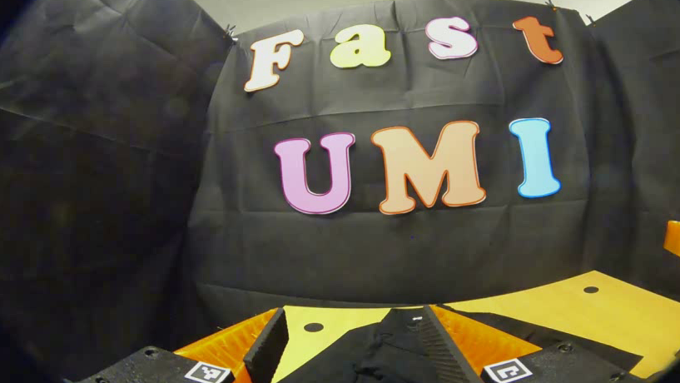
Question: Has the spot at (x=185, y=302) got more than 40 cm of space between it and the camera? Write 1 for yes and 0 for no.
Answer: 1

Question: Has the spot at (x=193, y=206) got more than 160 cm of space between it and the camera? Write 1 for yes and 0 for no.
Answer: 0

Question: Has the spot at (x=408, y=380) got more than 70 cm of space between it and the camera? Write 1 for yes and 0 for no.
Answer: 0

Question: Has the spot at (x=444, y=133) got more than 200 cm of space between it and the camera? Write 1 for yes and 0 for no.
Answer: 0

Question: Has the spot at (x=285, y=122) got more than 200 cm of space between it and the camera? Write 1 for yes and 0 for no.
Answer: 0

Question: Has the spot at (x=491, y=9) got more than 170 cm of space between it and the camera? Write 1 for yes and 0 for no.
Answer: 0

